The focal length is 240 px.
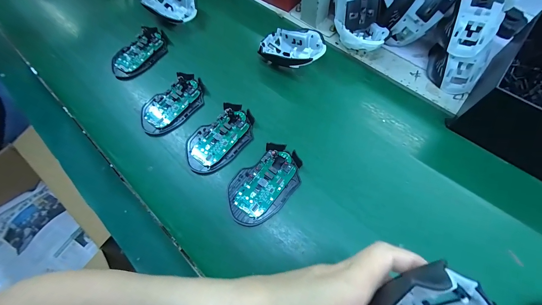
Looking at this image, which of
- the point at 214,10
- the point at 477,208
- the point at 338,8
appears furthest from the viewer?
the point at 214,10

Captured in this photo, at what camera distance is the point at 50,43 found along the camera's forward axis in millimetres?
492

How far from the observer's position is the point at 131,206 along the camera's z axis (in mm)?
321

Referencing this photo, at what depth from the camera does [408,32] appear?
38.4 cm

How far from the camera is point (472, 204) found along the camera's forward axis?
0.967ft

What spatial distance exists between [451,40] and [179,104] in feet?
1.370

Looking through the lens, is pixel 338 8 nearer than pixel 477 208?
No

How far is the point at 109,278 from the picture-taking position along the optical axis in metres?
0.178

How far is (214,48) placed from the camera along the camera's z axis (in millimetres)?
480

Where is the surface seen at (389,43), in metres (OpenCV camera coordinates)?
(0.209, -0.193, 0.419)

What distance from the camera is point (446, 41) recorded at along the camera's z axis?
1.135 feet

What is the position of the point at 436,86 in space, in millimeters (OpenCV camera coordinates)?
(264, -105, 379)

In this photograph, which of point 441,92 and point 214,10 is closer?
point 441,92

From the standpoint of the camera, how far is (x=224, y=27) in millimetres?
481

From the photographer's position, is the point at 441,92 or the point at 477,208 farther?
the point at 441,92

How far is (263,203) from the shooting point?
306 millimetres

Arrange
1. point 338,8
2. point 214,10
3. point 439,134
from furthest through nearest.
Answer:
point 214,10, point 338,8, point 439,134

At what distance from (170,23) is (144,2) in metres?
0.053

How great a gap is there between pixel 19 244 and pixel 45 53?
0.493 m

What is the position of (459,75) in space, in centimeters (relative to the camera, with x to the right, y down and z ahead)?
(29.0, -11.9, 36.6)

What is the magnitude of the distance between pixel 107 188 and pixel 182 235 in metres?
0.128

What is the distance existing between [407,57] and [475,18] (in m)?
0.097

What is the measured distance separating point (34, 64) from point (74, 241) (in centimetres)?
40.3
